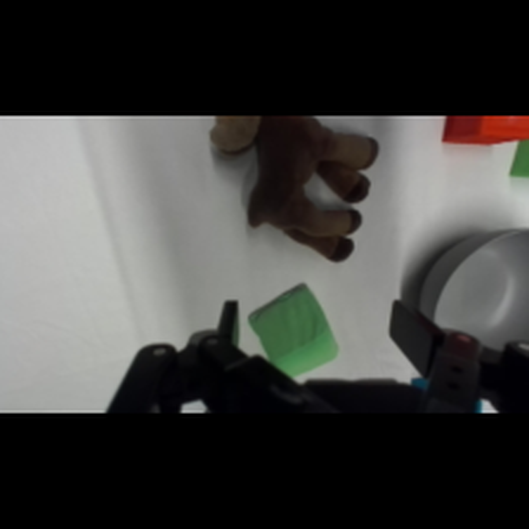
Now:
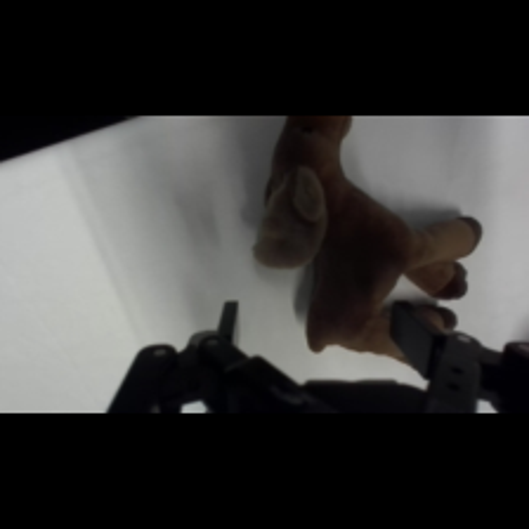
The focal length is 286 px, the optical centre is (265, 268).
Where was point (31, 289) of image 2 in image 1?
[31, 164]
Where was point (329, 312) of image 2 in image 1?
[265, 191]
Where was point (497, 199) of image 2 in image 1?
[395, 132]
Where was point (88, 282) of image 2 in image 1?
[79, 163]
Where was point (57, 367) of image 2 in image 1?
[43, 239]
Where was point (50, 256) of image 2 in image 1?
[51, 137]
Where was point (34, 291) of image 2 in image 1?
[32, 167]
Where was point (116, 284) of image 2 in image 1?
[103, 168]
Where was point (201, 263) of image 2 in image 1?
[173, 157]
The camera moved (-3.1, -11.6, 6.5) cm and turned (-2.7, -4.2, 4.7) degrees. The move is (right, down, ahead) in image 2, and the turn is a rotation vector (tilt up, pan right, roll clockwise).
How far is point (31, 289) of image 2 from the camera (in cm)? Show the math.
In image 1: (31, 164)
Lens distortion: small
Without the rotation = (31, 164) rotated by (2.7, 4.2, -4.7) degrees = (53, 173)
Shift in y = 173 - 289 = -116 px
Pixels from centre = 173 - 268 = -95 px
Depth = (focal length × move down - pixels from centre × move ahead) / shift = (286 × (-11.6) - (-95) × 6.5) / (-116) = (-3317.6 - (-617.5)) / (-116) = -2700.1 / (-116) = 23.3 cm
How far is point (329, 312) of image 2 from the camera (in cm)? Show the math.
In image 1: (265, 191)
Lens distortion: small
Without the rotation = (265, 191) rotated by (2.7, 4.2, -4.7) degrees = (279, 176)
Shift in y = 176 - 312 = -136 px
Pixels from centre = 176 - 268 = -92 px
Depth = (focal length × move down - pixels from centre × move ahead) / shift = (286 × (-11.6) - (-92) × 6.5) / (-136) = (-3317.6 - (-598)) / (-136) = -2719.6 / (-136) = 20.0 cm
